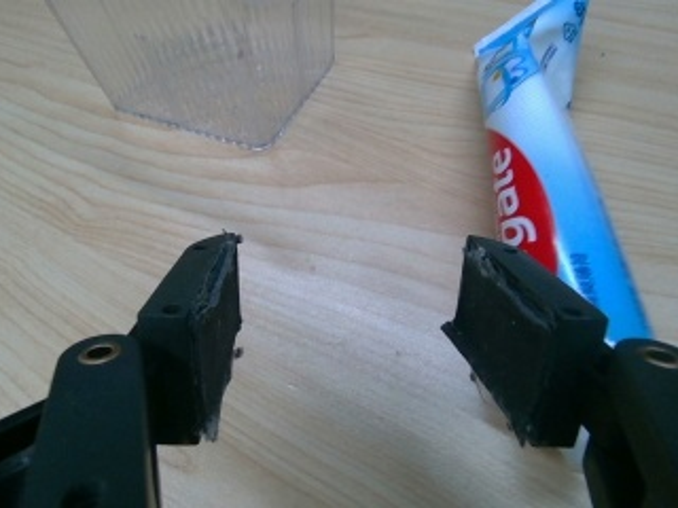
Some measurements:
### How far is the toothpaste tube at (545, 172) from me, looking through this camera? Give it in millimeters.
148 mm.

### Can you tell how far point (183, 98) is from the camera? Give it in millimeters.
206 mm.

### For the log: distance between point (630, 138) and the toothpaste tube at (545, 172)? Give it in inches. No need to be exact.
3 in.

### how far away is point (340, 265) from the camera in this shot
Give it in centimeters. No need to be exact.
18 cm.

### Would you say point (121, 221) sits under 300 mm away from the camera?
Yes.

